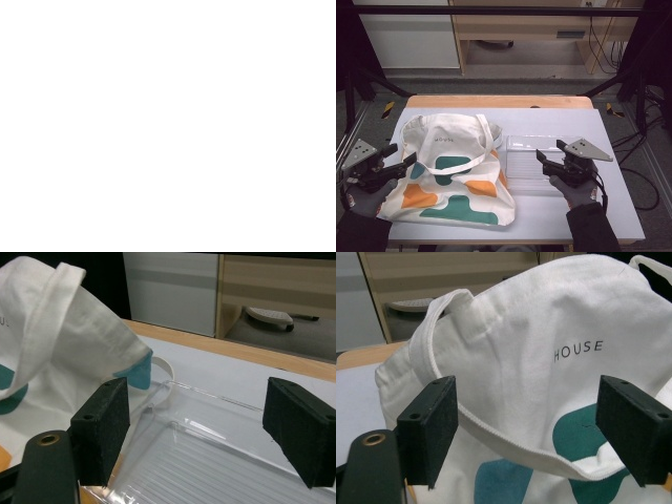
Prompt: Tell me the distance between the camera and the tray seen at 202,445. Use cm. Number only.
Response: 30.0

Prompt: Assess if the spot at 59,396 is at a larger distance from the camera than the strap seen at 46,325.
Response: Yes

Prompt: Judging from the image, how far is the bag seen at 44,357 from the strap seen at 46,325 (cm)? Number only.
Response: 2.7

